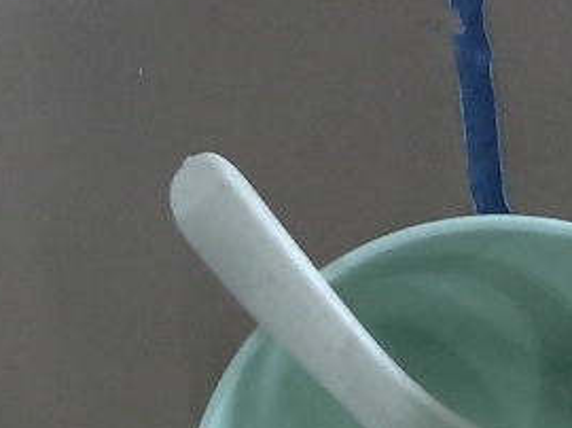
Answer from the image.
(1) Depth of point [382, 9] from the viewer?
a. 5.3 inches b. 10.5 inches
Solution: b
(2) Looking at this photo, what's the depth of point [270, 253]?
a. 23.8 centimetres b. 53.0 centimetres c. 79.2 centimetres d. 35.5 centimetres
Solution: a
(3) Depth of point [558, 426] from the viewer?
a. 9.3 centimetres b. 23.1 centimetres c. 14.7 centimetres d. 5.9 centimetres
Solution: b
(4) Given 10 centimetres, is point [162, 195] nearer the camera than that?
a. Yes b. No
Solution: b
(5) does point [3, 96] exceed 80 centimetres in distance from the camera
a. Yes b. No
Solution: b
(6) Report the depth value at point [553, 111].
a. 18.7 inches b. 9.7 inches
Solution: b
